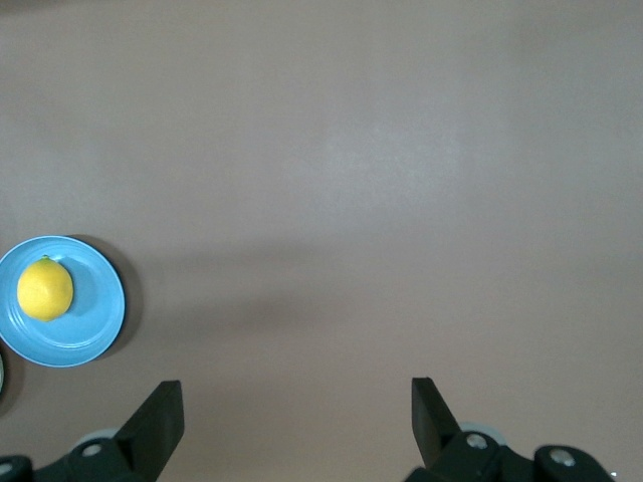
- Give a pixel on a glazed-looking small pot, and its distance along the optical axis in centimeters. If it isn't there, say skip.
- skip
